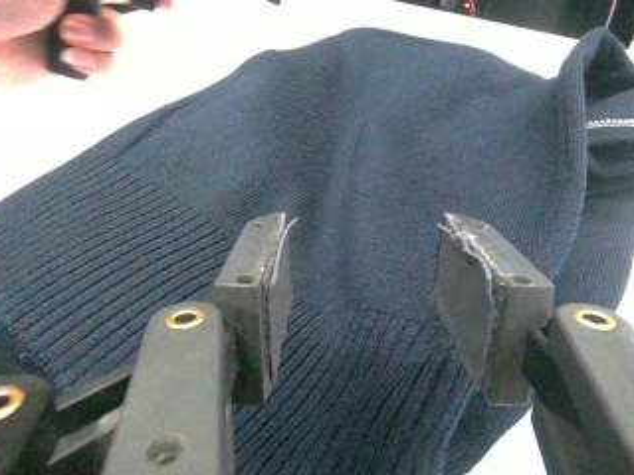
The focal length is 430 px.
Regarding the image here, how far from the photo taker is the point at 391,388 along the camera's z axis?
0.457 feet

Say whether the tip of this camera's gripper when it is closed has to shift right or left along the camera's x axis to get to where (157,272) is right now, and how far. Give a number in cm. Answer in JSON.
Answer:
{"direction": "left", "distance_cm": 7.5}

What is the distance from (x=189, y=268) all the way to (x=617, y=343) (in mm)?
148

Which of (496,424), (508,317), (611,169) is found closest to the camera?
(508,317)

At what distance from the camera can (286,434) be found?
0.432 ft

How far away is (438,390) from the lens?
0.130 meters

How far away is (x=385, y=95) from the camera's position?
0.911 ft

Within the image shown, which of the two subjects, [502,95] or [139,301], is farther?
[502,95]

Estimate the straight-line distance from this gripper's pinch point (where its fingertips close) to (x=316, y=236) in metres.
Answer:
0.086

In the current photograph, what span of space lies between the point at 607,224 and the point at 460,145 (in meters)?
0.083

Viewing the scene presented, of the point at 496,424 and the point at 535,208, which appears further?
the point at 535,208

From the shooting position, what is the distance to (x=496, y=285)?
0.077 metres

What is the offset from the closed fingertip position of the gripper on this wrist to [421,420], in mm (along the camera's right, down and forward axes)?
(19, 48, 16)

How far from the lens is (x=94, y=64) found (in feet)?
0.820

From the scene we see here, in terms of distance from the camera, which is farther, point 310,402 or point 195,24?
point 195,24

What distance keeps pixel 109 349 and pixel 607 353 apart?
13.5 centimetres

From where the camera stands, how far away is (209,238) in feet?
0.615

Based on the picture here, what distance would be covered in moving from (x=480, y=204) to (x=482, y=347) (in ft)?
0.456

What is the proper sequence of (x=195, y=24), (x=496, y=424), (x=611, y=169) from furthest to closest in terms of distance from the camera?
(x=195, y=24) > (x=611, y=169) > (x=496, y=424)

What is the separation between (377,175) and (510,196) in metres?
0.066

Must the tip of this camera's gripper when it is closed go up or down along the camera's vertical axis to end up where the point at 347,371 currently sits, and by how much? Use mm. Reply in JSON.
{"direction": "down", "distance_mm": 39}

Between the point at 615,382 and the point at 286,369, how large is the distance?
106 millimetres

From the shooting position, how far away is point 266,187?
0.215 metres

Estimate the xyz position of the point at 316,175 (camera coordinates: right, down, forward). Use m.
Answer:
(0.000, -0.033, 0.227)

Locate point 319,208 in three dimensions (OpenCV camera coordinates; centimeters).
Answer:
(0.2, -1.4, 21.0)

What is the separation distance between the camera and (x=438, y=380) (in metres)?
0.131

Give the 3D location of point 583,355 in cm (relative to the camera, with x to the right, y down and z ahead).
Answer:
(3.7, 1.7, 5.9)
